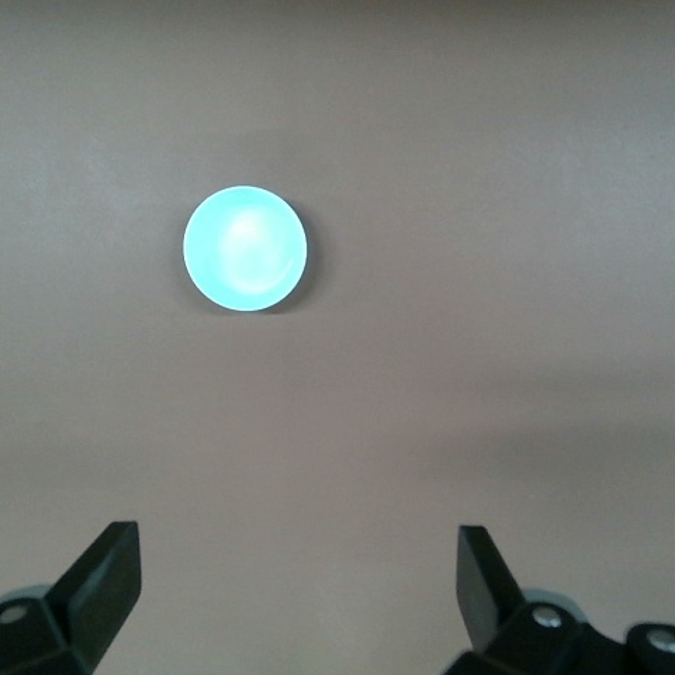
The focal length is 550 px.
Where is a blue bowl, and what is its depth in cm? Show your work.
Location: (245, 248)
Endpoints: (245, 186), (245, 311)
Size in pixels = 311 - 186 = 125 px
Real size ~ 12.3 cm
Distance = focal length * real size / size in pixels = 550 * 12.3 / 125 = 54.1 cm
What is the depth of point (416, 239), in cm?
56.6
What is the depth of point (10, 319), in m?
0.579
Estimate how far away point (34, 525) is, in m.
0.613
